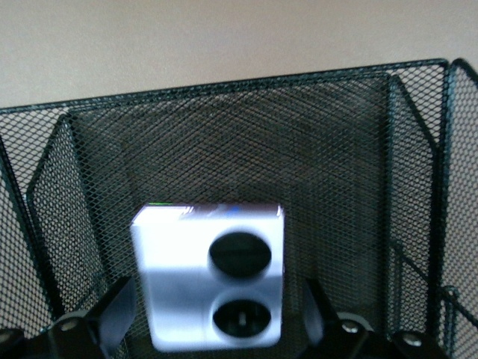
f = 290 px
1. Robot, is the lavender-white phone under 0.04 m from your finger tips? Format: JSON
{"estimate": true}
